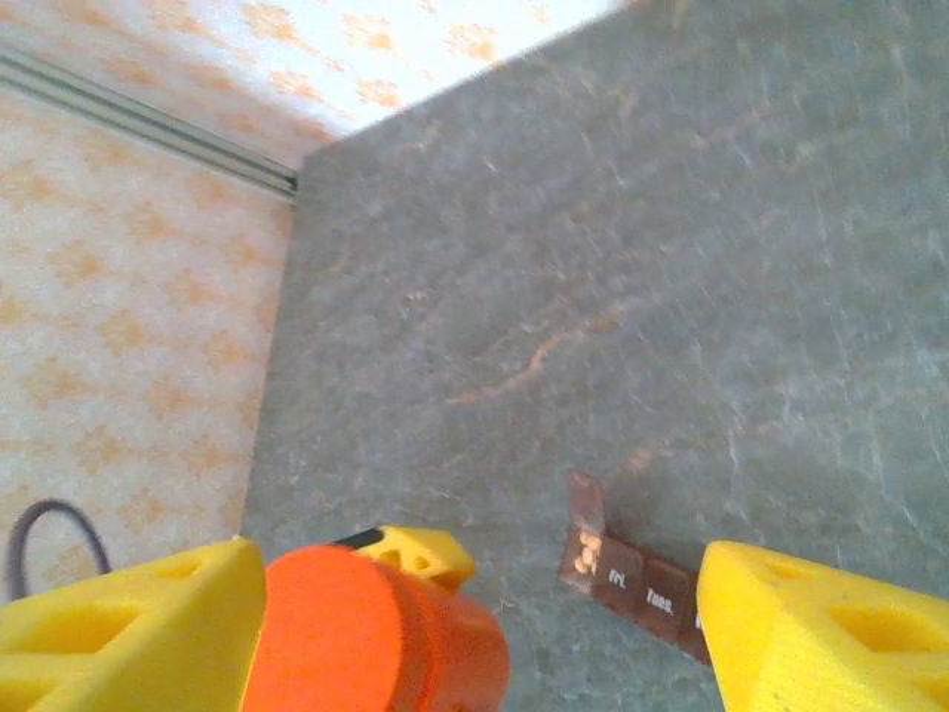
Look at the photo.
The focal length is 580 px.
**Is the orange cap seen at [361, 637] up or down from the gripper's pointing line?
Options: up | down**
down

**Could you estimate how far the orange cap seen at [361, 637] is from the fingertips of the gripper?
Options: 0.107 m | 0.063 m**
0.063 m

